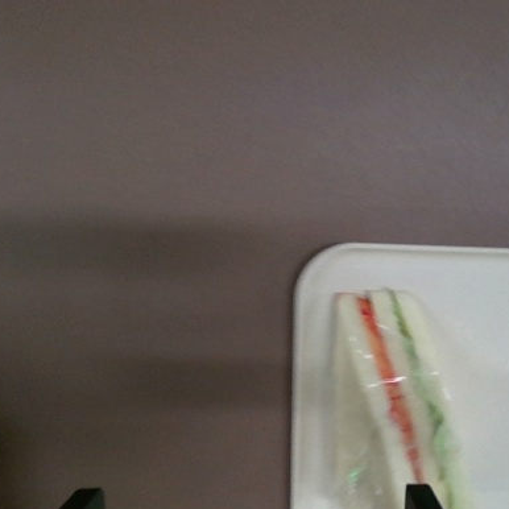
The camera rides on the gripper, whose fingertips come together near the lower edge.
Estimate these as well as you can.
<question>How far are the gripper fingertips from the sandwich at 394,425 in centimetres?</question>
<answer>16.0 centimetres.</answer>
